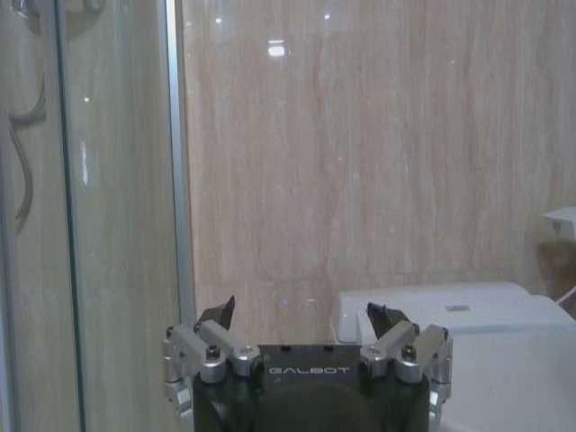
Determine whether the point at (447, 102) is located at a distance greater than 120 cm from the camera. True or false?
False
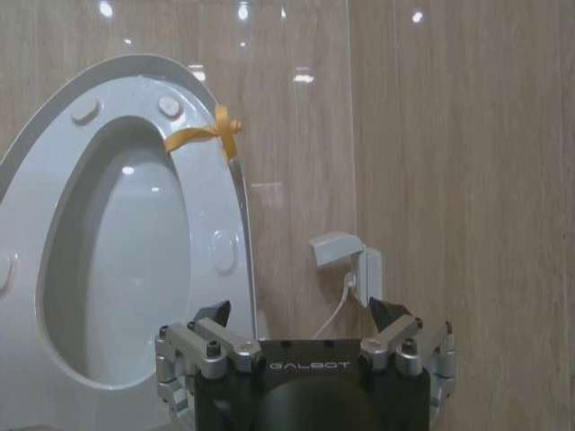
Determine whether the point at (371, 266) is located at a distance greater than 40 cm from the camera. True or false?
True
